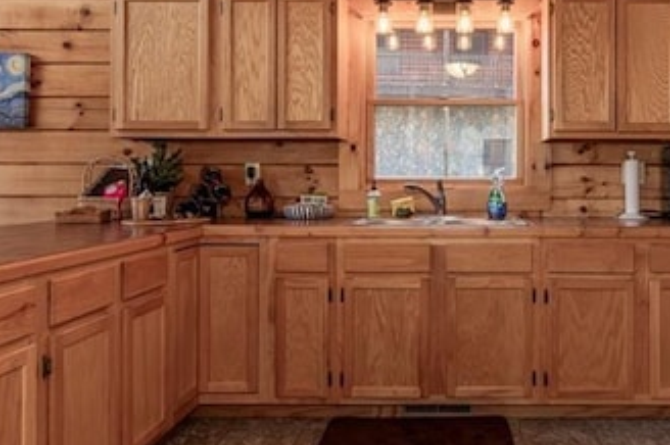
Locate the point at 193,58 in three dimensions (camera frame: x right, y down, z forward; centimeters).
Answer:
(-71, -86, 353)

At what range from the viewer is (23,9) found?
4065 millimetres

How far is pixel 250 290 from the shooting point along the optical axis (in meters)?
3.28

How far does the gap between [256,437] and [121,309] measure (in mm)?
925

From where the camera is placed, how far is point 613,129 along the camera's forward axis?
10.4 feet

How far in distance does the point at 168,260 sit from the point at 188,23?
4.31 feet

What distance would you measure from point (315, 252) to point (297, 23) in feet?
3.98

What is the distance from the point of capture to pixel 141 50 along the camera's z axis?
3567mm

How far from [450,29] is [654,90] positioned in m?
1.25

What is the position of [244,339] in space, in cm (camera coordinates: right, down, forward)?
(-42, 57, 329)

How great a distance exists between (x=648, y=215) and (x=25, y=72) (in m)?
3.64

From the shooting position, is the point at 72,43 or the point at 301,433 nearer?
the point at 301,433

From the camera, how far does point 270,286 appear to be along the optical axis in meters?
3.25

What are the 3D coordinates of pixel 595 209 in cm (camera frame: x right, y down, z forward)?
(152, -8, 355)

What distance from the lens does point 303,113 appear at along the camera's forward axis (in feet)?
11.3

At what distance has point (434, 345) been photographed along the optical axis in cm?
310

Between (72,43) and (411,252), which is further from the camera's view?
(72,43)

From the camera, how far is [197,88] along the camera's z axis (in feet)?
11.6

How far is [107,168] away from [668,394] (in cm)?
330

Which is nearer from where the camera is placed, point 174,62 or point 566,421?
point 566,421

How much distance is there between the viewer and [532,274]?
9.85ft
